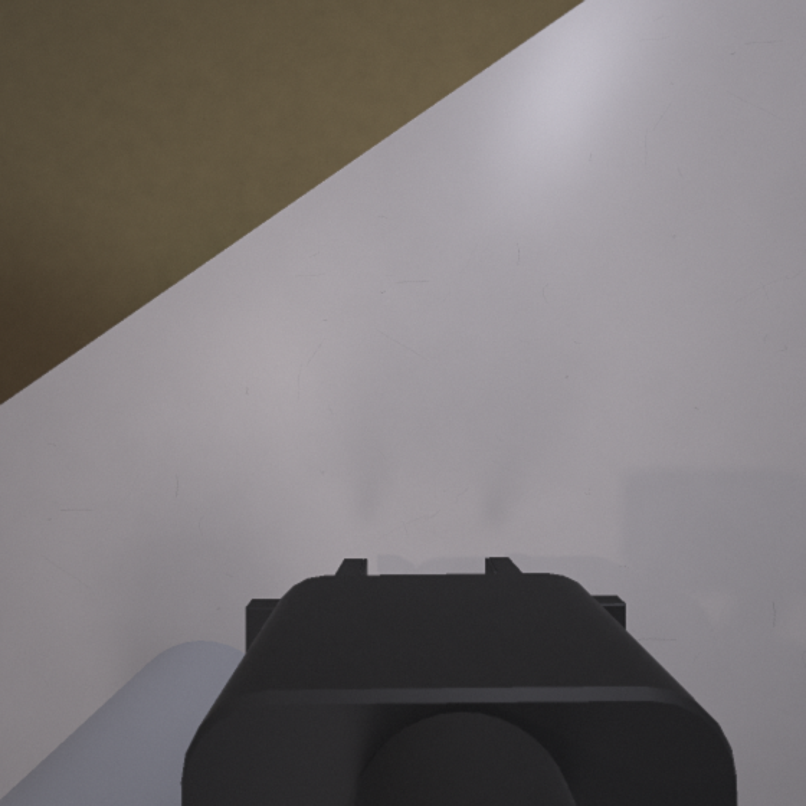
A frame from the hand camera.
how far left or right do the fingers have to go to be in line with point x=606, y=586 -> 97 millimeters right.
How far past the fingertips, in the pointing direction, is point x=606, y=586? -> Point x=606, y=586: 17 millimeters.
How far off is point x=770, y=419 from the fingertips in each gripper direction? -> Go 183 millimeters right, 70 millimeters up and 16 millimeters forward.
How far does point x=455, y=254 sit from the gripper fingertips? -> That's about 165 millimeters.
